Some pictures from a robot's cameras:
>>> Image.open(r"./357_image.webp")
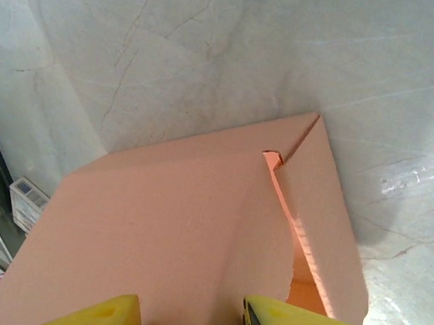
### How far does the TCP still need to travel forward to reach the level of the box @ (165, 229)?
Around 29 mm forward.

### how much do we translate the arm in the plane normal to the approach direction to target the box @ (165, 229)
Needs 9 mm to the left and 9 mm up to point at the box @ (165, 229).

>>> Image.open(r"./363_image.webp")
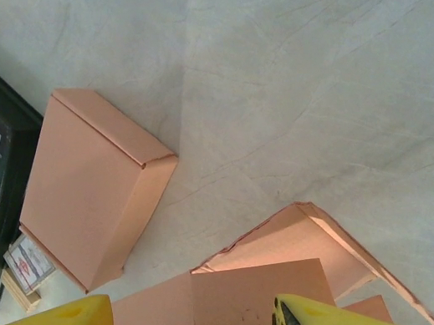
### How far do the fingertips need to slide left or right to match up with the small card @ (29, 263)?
Something like 185 mm to the left.

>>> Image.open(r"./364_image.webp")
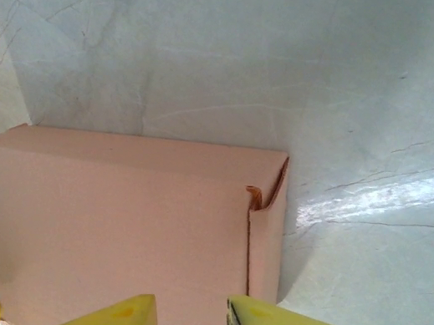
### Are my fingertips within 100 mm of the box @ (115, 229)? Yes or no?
yes

